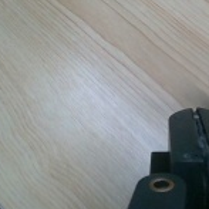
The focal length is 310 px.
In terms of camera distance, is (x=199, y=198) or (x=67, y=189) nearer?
(x=199, y=198)

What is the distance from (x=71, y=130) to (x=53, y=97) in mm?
21

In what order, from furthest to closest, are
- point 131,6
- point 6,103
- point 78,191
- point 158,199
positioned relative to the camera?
point 131,6, point 6,103, point 78,191, point 158,199

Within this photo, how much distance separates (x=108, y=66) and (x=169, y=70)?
1.27 inches

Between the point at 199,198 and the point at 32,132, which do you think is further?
the point at 32,132

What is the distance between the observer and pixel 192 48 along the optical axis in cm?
16.8

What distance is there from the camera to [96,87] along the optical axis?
0.524 feet

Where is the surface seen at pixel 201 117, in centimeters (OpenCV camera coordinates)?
(3.3, 0.4, 10.2)

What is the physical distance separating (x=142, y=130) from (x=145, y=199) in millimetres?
81

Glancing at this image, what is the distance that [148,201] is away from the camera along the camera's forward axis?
6.5 cm

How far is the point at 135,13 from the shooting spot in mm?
184

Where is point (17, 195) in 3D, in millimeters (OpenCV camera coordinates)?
(-35, 38, 136)

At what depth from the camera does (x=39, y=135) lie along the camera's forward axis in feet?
0.488

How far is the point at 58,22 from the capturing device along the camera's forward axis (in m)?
0.184

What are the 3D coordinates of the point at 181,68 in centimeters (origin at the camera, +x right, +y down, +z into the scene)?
(4.1, -1.9, 16.1)

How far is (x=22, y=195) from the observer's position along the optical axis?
136mm

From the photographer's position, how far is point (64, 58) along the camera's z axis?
6.71 inches

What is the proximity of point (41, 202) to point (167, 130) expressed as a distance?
6.2 centimetres

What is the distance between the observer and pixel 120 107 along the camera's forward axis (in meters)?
0.153

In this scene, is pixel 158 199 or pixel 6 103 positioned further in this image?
pixel 6 103

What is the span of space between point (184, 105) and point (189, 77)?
1.8cm

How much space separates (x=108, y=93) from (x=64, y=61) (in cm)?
3.0

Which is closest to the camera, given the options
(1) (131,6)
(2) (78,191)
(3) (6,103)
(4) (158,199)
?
(4) (158,199)
